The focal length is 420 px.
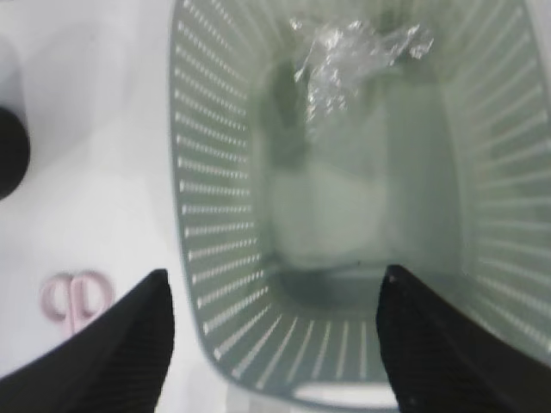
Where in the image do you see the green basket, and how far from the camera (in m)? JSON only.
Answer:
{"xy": [216, 172], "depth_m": 0.242}

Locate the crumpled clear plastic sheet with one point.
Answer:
(344,56)

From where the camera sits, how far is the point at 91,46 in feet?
1.023

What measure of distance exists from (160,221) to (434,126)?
188mm

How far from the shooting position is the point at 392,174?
25.8 centimetres

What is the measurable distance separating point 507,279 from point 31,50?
35.5cm

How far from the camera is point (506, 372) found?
0.069 m

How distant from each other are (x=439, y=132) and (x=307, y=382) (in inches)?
6.24

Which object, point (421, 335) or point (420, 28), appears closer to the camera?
point (421, 335)

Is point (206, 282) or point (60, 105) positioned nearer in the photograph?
point (206, 282)

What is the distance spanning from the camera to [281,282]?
0.269 m

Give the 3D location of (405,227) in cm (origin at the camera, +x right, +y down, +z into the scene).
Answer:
(7.7, 2.3, 25.5)

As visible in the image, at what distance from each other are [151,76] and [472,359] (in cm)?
27.9

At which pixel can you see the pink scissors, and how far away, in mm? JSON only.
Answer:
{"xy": [76, 297], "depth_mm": 302}

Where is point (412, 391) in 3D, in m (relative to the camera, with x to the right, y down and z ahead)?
(0.031, 0.046, 0.097)

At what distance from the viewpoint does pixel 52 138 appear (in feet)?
1.030

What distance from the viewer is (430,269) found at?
251 millimetres

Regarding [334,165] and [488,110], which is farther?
[334,165]

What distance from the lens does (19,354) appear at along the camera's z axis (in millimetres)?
309

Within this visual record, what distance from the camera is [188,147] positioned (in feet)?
0.714
